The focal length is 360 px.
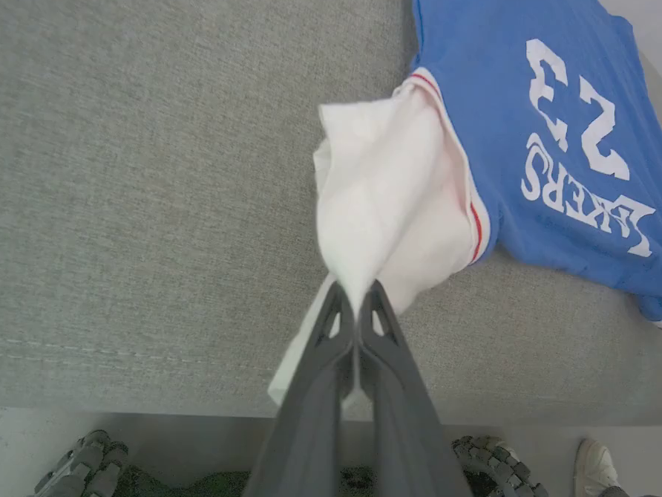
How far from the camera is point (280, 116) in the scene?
17.9 centimetres

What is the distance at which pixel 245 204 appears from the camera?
172 millimetres

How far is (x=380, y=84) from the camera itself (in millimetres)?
203

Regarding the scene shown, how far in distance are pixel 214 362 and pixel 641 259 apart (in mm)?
319

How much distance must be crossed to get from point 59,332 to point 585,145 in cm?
35.0

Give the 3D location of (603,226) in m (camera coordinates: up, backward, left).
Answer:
(0.017, -0.254, -0.206)

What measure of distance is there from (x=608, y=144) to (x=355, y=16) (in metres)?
0.243

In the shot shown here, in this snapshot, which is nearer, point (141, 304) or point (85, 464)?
point (141, 304)

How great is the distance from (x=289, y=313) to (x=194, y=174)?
0.252 feet

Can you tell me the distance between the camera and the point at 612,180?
27.9 centimetres

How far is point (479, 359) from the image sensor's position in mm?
236

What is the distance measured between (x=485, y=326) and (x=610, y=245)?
0.124 metres

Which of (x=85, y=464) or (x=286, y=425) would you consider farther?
(x=85, y=464)

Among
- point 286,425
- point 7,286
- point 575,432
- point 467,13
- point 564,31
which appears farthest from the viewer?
point 575,432

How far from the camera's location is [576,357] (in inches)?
10.97

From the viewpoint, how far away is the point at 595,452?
74.6 cm

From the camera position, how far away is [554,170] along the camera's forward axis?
0.240 m

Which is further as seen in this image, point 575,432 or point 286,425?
point 575,432

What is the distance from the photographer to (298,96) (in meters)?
0.183

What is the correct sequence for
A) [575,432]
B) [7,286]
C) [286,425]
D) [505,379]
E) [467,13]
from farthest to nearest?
[575,432] > [505,379] > [467,13] > [7,286] > [286,425]

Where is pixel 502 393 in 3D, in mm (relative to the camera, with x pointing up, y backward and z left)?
(-107, -251, -126)

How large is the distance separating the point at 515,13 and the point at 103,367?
1.073 feet

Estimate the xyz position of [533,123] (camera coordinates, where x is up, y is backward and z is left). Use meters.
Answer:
(0.086, -0.237, -0.139)
